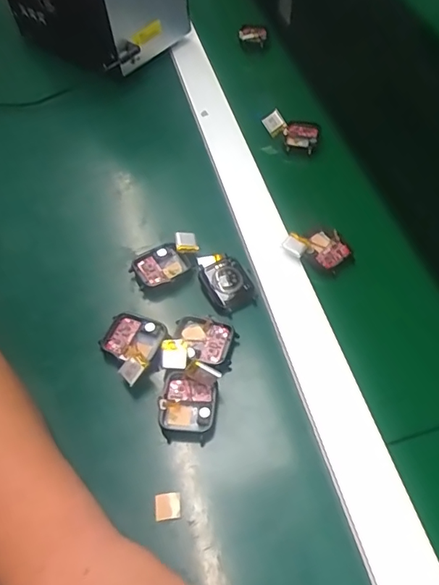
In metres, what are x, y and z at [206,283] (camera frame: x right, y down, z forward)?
(-0.010, -0.007, 0.390)

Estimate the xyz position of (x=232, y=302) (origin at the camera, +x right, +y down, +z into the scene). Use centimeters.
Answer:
(1.1, 0.8, 38.3)

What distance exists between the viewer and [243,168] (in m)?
0.591

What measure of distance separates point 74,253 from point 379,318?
369 mm

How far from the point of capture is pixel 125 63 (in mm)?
530

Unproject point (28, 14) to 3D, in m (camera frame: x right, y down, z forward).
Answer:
(-0.230, -0.335, 0.590)

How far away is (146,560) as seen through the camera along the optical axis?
24.7cm

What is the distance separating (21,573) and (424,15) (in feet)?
3.002

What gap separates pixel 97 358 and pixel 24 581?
15.8cm

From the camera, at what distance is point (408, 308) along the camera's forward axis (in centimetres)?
58.8

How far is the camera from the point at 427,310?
588 mm

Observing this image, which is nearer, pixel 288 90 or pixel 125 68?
pixel 125 68

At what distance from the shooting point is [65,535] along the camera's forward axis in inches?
9.62

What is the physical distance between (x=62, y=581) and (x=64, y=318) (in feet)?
0.648

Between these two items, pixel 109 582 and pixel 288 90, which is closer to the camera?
pixel 109 582

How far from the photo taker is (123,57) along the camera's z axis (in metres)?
0.521

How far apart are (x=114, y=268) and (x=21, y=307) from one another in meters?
0.079

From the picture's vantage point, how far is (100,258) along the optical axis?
1.377 ft

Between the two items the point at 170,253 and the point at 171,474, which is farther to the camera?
the point at 170,253

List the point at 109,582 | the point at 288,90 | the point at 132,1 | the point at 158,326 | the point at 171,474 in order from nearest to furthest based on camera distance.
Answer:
1. the point at 109,582
2. the point at 171,474
3. the point at 158,326
4. the point at 132,1
5. the point at 288,90

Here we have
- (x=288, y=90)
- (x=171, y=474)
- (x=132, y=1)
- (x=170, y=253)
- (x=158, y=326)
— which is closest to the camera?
(x=171, y=474)

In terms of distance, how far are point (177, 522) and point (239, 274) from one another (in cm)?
18.1

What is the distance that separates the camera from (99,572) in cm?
23.4
